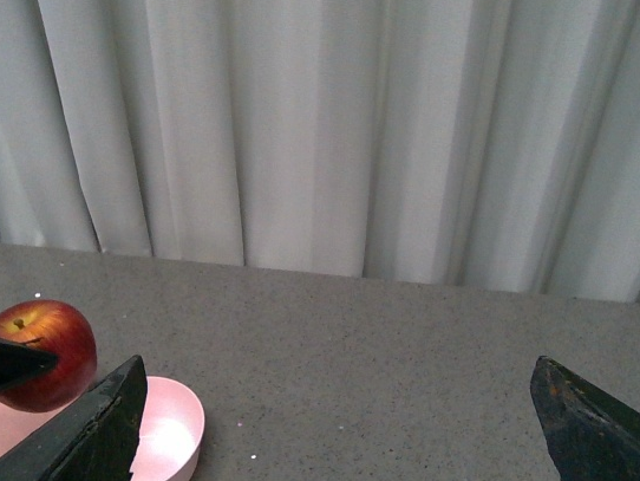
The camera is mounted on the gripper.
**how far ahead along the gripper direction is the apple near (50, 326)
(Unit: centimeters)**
About 18.8 centimeters

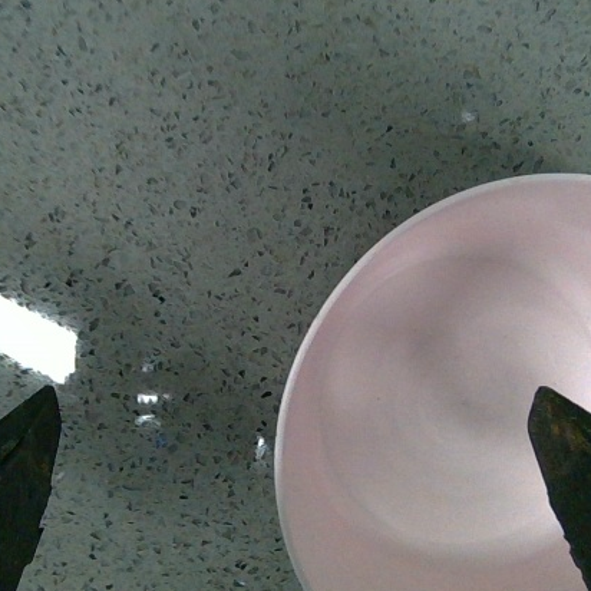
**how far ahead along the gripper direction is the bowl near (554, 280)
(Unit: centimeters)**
About 5.6 centimeters

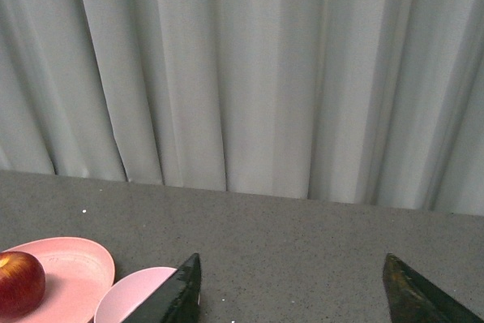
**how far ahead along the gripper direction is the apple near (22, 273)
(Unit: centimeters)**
About 22.1 centimeters

